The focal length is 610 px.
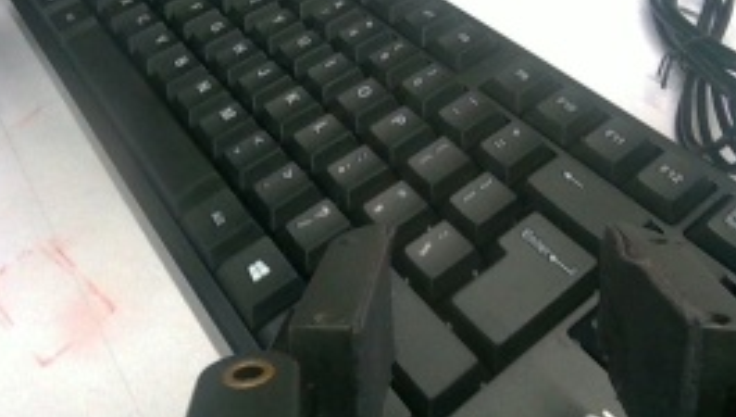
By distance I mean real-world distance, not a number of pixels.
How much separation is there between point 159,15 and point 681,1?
8.26 inches

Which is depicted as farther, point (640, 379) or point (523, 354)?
point (523, 354)

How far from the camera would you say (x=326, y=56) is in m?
0.212

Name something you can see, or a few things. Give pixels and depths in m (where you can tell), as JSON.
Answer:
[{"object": "faint red square", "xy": [43, 304], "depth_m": 0.191}, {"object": "Enter key", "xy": [537, 276], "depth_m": 0.140}, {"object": "coiled cable", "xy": [701, 59]}]

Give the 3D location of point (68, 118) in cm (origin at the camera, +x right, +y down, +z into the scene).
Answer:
(-11.4, -3.4, 24.9)

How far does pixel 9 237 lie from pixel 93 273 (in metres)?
0.038

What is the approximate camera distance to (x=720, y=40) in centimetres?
20.2

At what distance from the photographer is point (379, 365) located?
0.272ft

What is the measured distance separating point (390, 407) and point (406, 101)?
0.100 meters

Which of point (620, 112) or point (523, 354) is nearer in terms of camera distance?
point (523, 354)

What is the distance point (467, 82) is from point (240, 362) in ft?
0.473

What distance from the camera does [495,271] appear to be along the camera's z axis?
0.144 m

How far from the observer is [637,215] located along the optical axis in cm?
14.6

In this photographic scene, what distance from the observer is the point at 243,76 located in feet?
0.694

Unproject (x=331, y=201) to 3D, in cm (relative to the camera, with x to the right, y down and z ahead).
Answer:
(-1.0, -0.2, 17.6)

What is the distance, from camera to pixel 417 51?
204mm

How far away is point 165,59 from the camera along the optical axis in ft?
0.755

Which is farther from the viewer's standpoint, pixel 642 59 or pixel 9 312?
pixel 642 59
